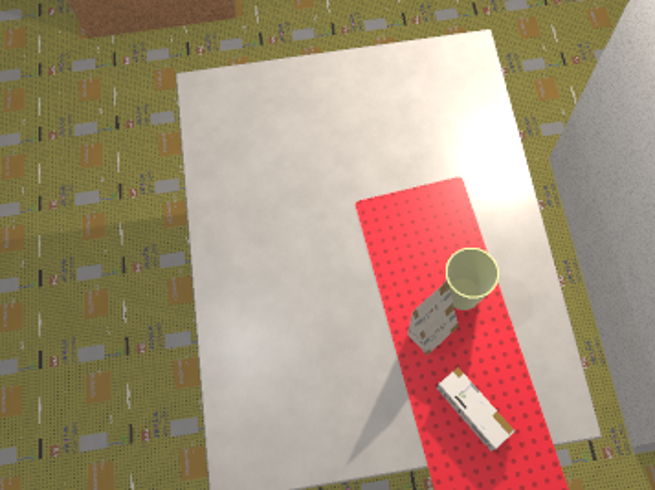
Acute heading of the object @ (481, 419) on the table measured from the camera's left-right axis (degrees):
51 degrees
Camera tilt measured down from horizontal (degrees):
69 degrees
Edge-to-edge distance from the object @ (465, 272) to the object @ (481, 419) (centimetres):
10.1 cm
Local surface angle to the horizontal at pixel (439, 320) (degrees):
72 degrees
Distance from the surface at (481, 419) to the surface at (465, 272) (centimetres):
24.3 cm
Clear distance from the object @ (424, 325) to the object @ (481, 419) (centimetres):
5.0 cm
